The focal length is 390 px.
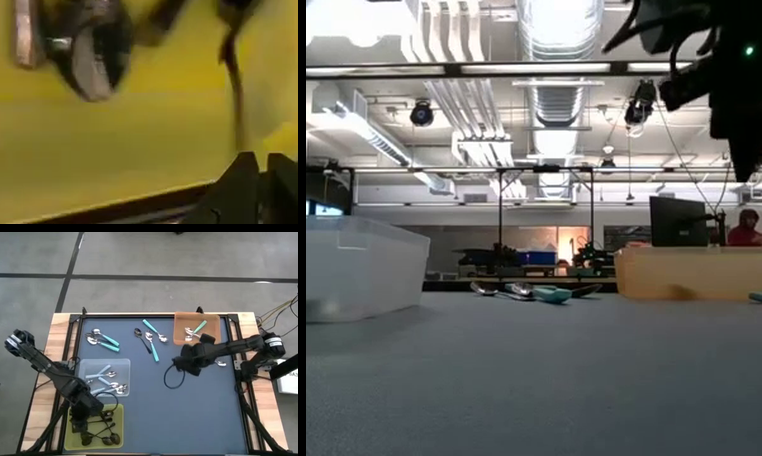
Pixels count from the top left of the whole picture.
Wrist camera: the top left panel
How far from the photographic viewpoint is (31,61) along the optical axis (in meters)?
0.19

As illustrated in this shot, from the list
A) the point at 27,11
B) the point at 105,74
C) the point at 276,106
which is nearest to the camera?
the point at 27,11

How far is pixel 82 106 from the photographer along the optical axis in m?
0.22

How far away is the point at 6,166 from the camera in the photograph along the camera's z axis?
0.19 meters

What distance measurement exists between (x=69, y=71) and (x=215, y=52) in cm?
8.9

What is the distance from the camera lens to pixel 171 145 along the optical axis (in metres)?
0.22

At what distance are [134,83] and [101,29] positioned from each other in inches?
1.95

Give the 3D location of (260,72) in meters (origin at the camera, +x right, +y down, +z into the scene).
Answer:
(0.069, -0.024, 0.233)

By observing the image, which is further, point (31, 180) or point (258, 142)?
point (258, 142)

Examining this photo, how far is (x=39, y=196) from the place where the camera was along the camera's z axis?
0.593 ft

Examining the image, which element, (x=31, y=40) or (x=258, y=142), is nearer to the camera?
(x=31, y=40)

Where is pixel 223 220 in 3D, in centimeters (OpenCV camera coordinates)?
(1.3, 1.9, 6.6)

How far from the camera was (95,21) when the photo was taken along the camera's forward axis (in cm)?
18.2

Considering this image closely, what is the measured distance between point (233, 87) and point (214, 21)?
0.178 ft

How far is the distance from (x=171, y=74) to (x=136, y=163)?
0.06 m

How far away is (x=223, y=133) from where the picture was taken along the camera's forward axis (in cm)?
24.1

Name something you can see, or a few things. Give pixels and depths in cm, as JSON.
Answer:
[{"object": "dark metal spoons", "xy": [87, 49], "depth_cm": 18.6}]

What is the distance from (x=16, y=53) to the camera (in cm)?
19.0
